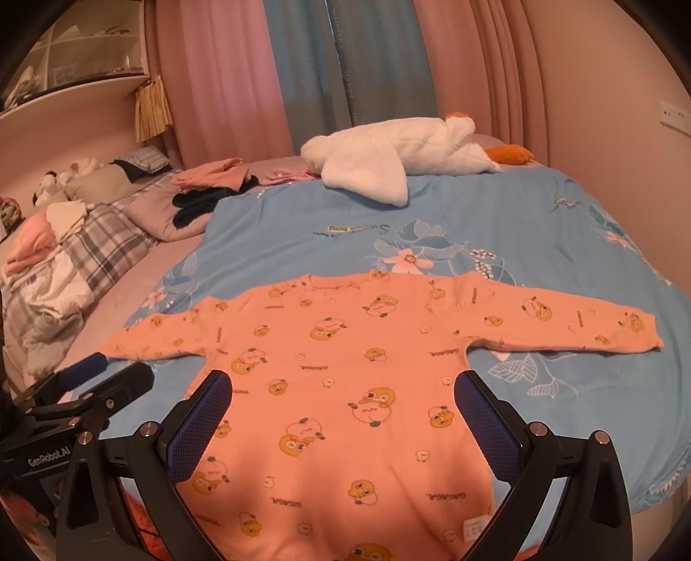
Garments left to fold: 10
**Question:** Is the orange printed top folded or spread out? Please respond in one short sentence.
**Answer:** The orange printed top is spread out flat.

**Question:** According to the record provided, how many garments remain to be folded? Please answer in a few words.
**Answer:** 10 garments

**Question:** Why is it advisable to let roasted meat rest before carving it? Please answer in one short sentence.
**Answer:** Resting helps the meat retain its juices when it is carved.

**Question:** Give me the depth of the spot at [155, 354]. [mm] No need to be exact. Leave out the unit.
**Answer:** 365

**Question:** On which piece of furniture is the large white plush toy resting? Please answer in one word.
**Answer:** Bed

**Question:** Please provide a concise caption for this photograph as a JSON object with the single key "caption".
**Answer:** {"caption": "An orange long-sleeved top laid out on a bed with blue floral bedding, in front of a robotic gripper"}

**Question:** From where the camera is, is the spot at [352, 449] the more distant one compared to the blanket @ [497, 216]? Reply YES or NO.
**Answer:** NO

